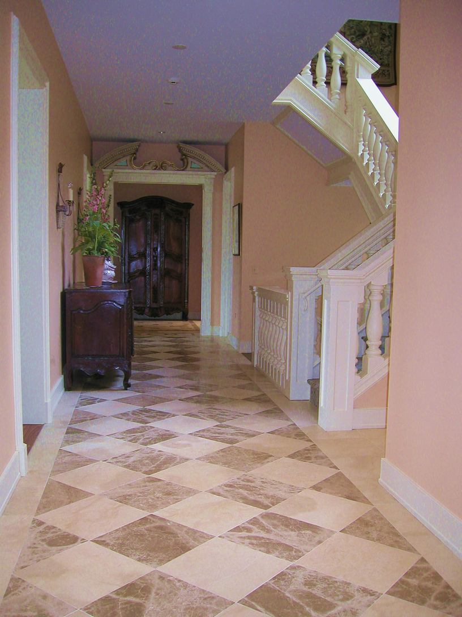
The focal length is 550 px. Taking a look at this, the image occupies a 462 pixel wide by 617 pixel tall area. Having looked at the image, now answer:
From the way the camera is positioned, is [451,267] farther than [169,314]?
No

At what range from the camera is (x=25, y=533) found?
7.47ft

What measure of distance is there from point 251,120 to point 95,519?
554 centimetres

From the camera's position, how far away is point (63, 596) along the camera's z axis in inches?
72.7

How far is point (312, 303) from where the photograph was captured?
4434 millimetres

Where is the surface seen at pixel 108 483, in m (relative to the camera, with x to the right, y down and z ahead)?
(-0.62, 0.89, 2.81)

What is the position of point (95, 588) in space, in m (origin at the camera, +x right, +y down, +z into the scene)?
(-0.46, 0.96, 1.89)

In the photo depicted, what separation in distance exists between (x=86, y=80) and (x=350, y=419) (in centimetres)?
405

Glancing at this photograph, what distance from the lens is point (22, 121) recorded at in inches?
149

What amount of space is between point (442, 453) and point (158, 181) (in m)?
6.77

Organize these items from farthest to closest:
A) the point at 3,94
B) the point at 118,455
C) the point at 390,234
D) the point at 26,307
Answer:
the point at 390,234, the point at 26,307, the point at 118,455, the point at 3,94

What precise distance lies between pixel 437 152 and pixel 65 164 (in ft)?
12.3

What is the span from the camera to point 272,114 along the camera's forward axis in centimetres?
649

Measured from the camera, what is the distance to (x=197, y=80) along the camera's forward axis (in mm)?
5301

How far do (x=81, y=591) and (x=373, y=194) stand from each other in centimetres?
475

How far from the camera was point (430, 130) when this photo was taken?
2402 mm

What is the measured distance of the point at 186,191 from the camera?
10961mm

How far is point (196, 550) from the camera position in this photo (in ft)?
7.06

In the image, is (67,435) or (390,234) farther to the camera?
(390,234)

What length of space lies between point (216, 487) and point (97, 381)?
9.19 ft

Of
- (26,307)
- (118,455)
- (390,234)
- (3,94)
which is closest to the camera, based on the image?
(3,94)

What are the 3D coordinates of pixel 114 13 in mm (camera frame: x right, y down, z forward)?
(-822, -2083, 3902)

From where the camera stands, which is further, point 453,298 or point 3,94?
point 3,94
